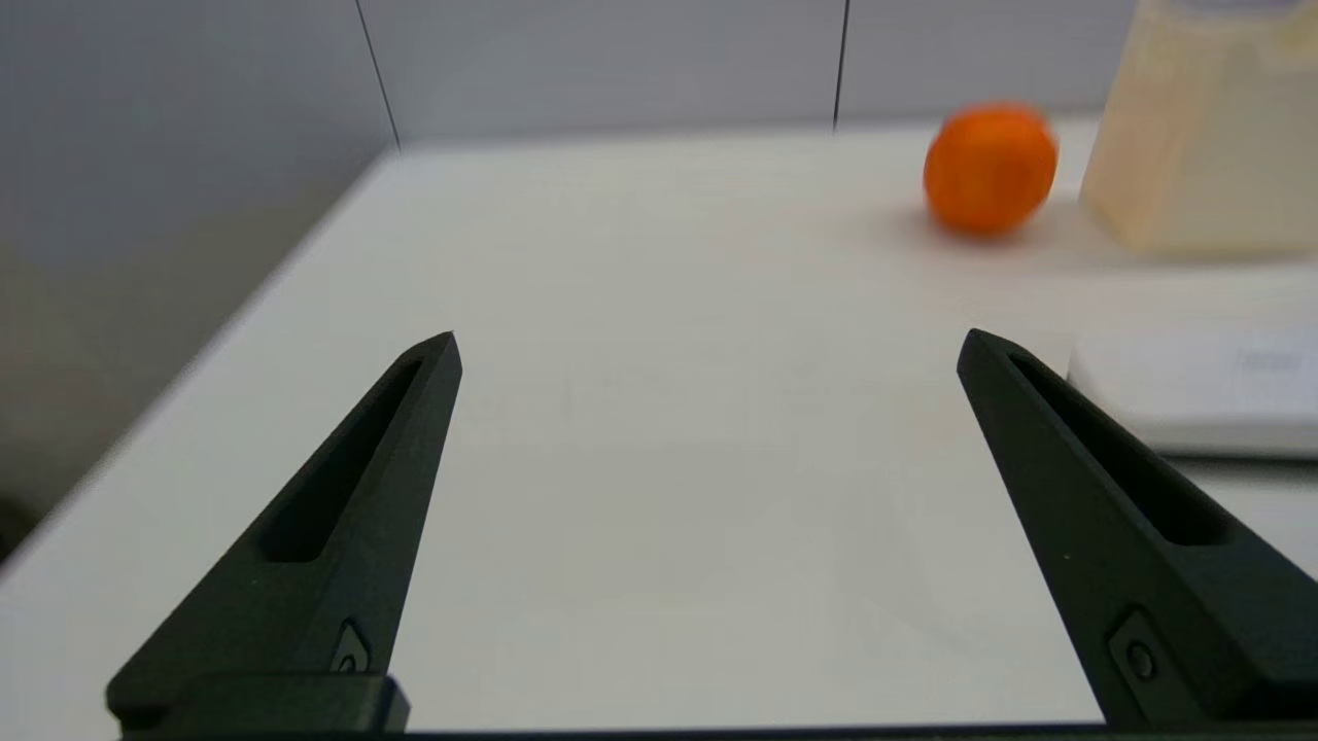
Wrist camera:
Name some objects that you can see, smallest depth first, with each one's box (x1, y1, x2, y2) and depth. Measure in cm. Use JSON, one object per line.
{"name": "beige plastic container", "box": [1081, 0, 1318, 254], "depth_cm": 35.3}
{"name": "orange ball", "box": [924, 103, 1057, 237], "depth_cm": 39.1}

